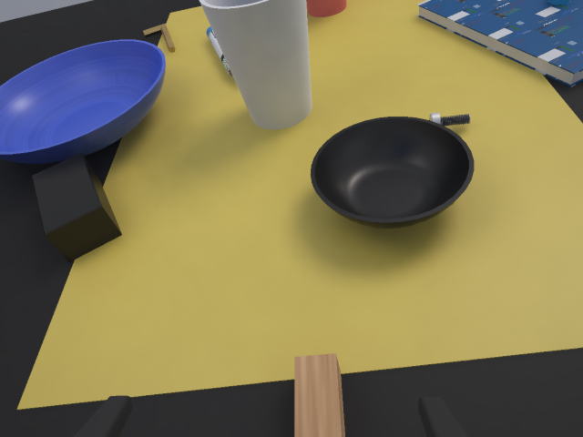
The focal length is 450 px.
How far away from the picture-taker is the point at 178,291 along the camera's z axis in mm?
293

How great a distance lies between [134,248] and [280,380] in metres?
0.155

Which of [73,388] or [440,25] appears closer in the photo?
[73,388]

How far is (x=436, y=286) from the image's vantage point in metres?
0.259

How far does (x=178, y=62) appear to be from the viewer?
526mm

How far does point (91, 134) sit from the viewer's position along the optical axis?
0.368m

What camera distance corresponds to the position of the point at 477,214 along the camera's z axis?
28.9cm

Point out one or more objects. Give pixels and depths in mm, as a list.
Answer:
- box [74, 208]: 321 mm
- book [518, 31]: 406 mm
- cup [266, 56]: 338 mm
- block [318, 397]: 208 mm
- hex key [165, 34]: 572 mm
- bowl [392, 171]: 326 mm

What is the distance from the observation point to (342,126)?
381 mm

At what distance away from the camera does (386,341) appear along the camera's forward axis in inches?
9.53

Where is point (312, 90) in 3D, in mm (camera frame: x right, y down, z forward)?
(20, -122, 428)

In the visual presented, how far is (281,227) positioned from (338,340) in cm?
9.7

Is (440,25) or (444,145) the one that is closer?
(444,145)

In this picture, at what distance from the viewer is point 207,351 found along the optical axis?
0.259m

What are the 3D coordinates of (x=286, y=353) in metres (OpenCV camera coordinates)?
(-0.003, 0.075, 0.249)

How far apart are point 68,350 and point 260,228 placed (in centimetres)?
14.5

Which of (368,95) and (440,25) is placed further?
(440,25)

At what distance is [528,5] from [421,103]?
170 millimetres
